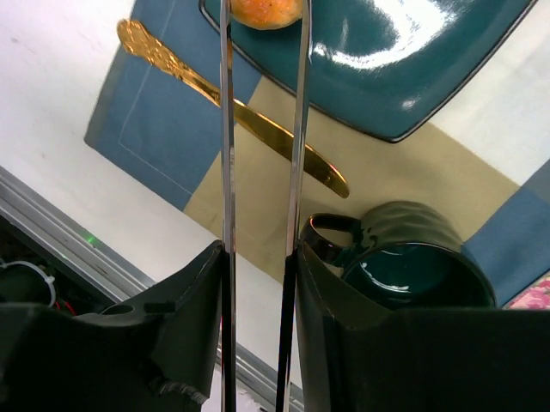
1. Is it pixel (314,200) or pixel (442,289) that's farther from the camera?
pixel (314,200)
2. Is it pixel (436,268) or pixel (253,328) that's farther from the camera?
pixel (253,328)
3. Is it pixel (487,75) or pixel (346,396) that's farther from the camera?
pixel (487,75)
